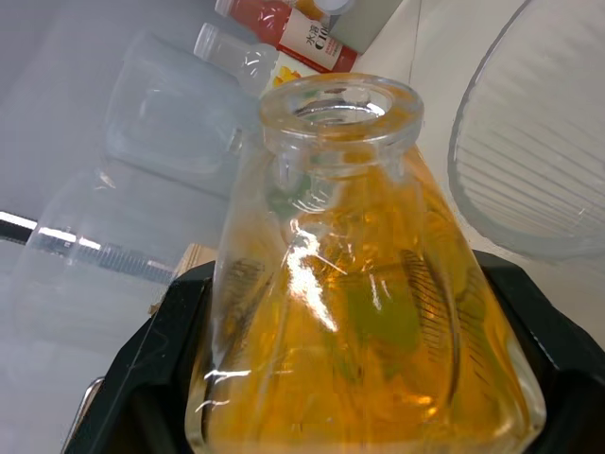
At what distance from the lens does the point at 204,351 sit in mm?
62

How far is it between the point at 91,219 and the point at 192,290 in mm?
342

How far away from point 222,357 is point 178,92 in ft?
1.435

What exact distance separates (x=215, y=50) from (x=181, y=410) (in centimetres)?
43.8

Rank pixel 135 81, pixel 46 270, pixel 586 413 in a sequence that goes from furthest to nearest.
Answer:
pixel 135 81 > pixel 46 270 > pixel 586 413

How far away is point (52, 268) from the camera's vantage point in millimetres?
333

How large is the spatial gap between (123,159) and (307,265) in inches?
15.80

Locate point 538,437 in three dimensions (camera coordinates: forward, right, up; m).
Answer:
(0.060, 0.039, -0.035)

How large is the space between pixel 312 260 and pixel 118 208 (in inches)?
14.45

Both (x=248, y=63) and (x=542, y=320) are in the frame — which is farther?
(x=248, y=63)

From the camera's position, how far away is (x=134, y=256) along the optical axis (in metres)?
0.365

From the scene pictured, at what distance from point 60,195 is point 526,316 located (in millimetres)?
404

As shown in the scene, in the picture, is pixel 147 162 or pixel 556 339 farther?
pixel 147 162

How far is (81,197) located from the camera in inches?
14.46

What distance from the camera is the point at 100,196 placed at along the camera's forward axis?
0.381 meters

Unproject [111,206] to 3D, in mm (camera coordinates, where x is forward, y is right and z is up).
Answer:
(380, -194, 19)

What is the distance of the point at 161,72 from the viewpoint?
43.6 cm

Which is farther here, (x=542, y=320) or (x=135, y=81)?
(x=135, y=81)

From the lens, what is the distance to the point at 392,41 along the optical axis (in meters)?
0.411

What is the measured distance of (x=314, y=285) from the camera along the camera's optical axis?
67mm

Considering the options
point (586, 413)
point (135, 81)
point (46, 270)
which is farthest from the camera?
point (135, 81)

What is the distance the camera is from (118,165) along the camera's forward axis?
1.420 ft

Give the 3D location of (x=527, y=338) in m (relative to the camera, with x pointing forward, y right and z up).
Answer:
(0.062, 0.039, -0.019)
